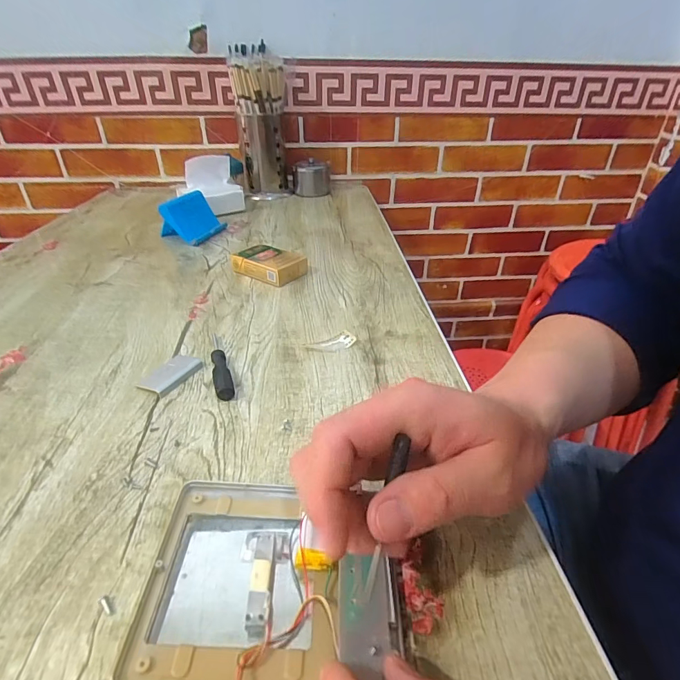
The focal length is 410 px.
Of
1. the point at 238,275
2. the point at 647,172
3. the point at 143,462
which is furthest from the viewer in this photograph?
the point at 647,172

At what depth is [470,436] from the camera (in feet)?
0.614

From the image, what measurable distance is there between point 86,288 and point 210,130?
54.5 centimetres

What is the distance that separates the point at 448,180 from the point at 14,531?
1.054m

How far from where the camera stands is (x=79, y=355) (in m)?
0.394

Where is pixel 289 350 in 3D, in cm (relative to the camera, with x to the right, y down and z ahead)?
(-4.9, 1.0, 40.2)

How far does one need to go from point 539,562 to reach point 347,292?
0.347 m

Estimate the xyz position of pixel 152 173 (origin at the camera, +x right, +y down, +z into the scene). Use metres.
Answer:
(-0.431, -0.384, 0.953)

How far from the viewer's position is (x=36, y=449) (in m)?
0.296

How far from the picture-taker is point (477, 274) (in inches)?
47.44

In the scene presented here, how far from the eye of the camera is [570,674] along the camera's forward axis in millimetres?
185

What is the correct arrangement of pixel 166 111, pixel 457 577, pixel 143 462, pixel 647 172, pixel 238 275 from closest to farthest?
1. pixel 457 577
2. pixel 143 462
3. pixel 238 275
4. pixel 166 111
5. pixel 647 172

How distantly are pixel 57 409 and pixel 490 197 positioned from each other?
105.5 centimetres

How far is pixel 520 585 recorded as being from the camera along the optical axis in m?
0.216

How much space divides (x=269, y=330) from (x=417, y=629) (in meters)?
0.298

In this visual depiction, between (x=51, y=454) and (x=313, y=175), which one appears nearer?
(x=51, y=454)

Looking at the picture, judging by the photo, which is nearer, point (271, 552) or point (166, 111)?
point (271, 552)

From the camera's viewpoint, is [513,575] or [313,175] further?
[313,175]

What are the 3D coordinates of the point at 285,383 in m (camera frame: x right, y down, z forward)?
(-0.047, 0.038, 0.359)

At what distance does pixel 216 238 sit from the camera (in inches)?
26.34

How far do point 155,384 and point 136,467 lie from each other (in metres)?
0.089

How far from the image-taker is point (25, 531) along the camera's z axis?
9.63 inches

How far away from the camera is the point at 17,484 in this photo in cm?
27.2
